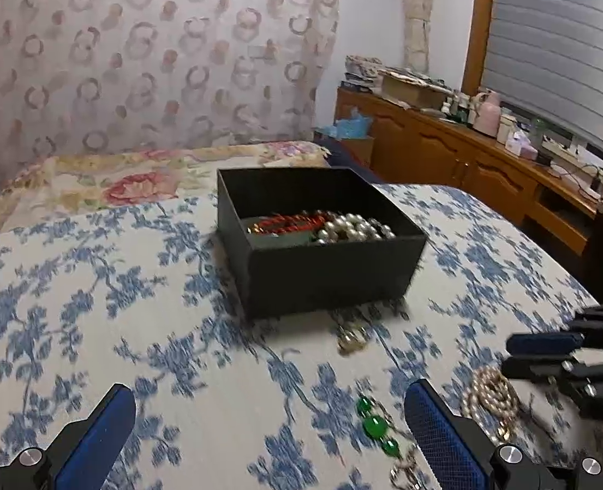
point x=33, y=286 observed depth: 0.205 m
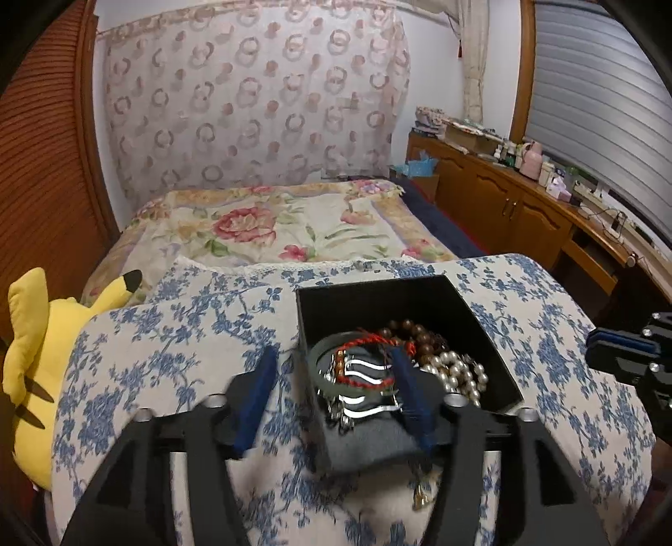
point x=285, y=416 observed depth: 0.169 m
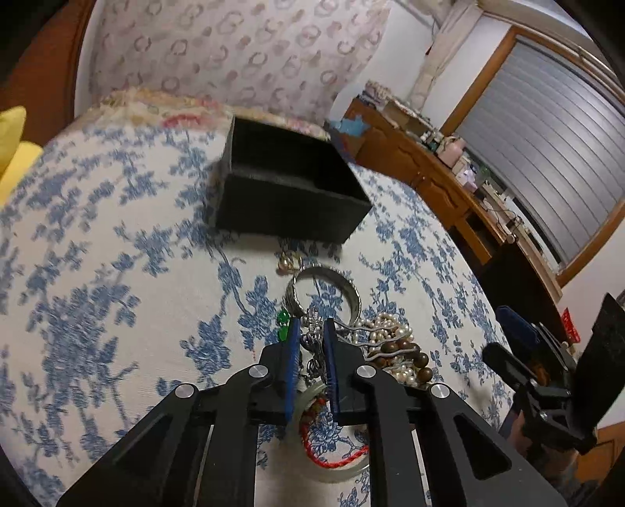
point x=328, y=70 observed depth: 1.526 m
